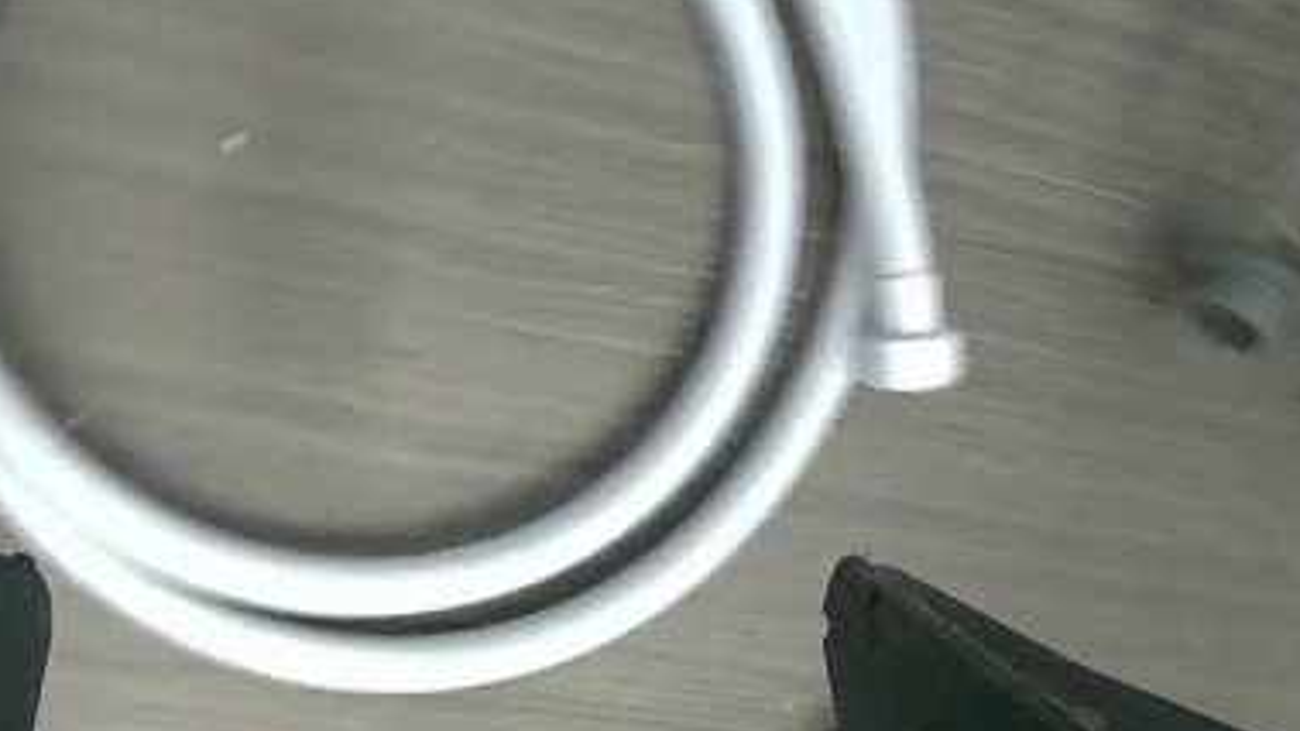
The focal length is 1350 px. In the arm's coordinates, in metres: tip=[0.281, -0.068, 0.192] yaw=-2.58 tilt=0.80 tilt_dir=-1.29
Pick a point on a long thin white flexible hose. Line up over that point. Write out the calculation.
Long thin white flexible hose: at (361, 616)
Going straight down, the gripper lands at: (238, 423)
Offset right in the image ≈ 0.026 m
Offset up in the image ≈ -0.045 m
Image right, in the arm's axes = (cos(yaw), sin(yaw)) = (cos(-2.58), sin(-2.58)) = (-0.846, -0.533)
Image up, in the arm's axes = (-sin(yaw), cos(yaw)) = (0.533, -0.846)
Move = offset right × image right + offset up × image up = 0.026 × (-0.846, -0.533) + (-0.045) × (0.533, -0.846) = (-0.046, 0.024) m
New position = tip + move = (0.281, -0.068) + (-0.046, 0.024) = (0.235, -0.044) m
Length of the move = √((-0.046)² + 0.024²) = 0.052 m
Lined up already (within 0.02 m)? 0.052 ≥ 0.02, so no
